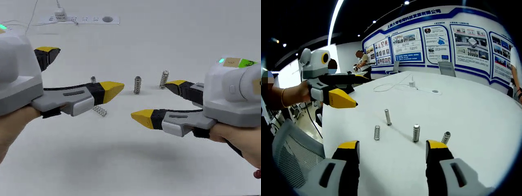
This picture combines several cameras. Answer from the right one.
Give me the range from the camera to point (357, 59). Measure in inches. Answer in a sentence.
The camera is separated from point (357, 59) by 157 inches.
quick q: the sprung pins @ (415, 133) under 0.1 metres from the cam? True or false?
False.
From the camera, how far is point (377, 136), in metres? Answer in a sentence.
Point (377, 136) lies at roughly 0.23 metres from the camera.
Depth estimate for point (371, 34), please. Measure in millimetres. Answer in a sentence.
The camera sees point (371, 34) at a depth of 2952 millimetres.
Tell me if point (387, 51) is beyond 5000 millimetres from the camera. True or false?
False.
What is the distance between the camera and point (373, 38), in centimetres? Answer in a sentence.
From the viewpoint of this photo, point (373, 38) is 301 centimetres away.
